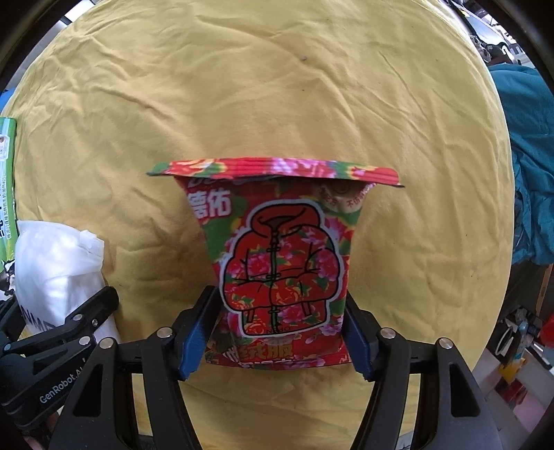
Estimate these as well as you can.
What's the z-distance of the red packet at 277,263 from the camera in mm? It's about 89 millimetres away.
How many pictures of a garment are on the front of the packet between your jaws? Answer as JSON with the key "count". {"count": 1}
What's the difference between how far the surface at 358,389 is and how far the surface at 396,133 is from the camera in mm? Roughly 25 millimetres.
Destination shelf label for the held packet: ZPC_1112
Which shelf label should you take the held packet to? The held packet should go to the shelf labelled ZPC_1112.
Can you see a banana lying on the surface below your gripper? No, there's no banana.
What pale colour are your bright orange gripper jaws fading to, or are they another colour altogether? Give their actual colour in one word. Black
